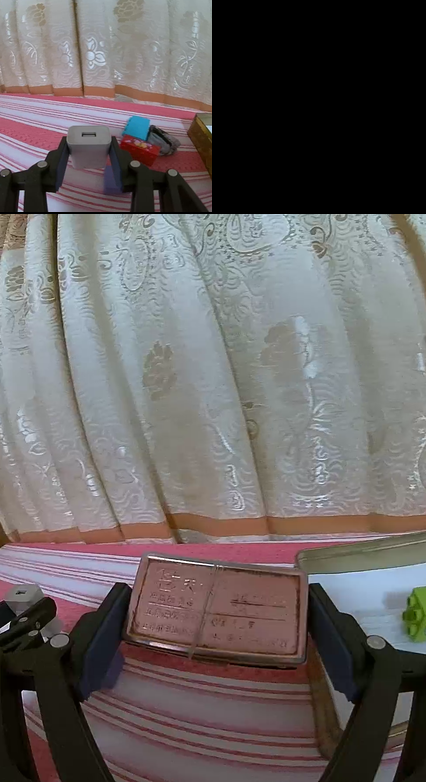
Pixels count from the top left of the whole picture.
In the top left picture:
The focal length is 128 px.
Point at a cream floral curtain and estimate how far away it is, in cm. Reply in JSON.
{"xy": [92, 38], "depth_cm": 27.0}
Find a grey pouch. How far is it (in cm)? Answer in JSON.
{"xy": [165, 140], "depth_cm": 18.1}
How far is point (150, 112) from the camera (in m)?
0.313
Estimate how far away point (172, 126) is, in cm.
26.0
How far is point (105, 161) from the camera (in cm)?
11.7
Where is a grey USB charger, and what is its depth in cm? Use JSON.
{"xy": [89, 148], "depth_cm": 10.3}
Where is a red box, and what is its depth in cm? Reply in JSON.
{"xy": [140, 148], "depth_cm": 17.2}
